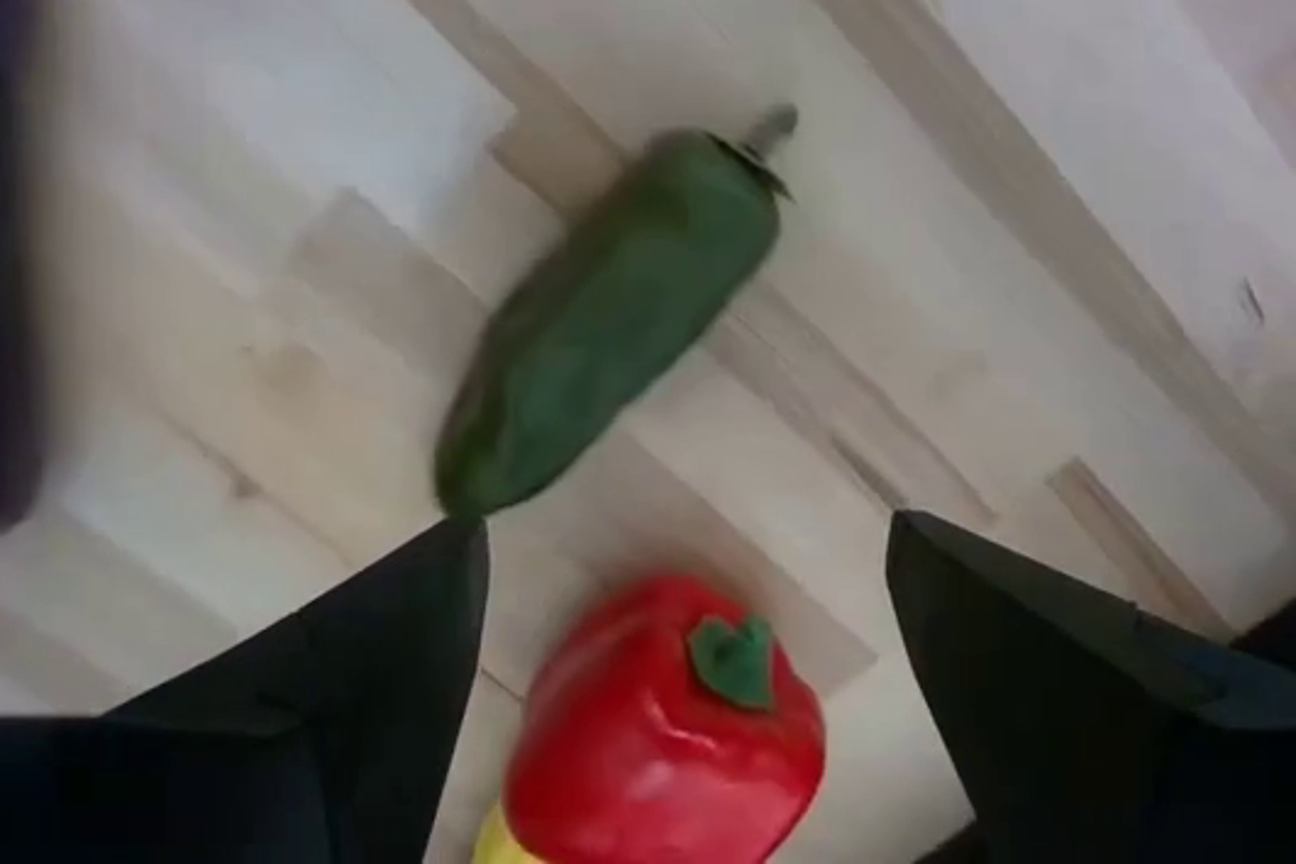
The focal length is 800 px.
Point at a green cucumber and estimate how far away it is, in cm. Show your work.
Location: (601, 313)
Edge pixels: (435, 477), (797, 114)
Size in pixels = sqrt((797 - 435)^2 + (477 - 114)^2) = 513 px
True size: about 13.4 cm
Depth = focal length * true size / size in pixels = 800 * 13.4 / 513 = 20.9 cm
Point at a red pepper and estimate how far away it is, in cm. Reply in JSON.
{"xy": [662, 733], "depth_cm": 18.8}
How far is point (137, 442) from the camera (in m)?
0.230
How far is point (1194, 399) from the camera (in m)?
0.228
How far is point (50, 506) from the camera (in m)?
0.237
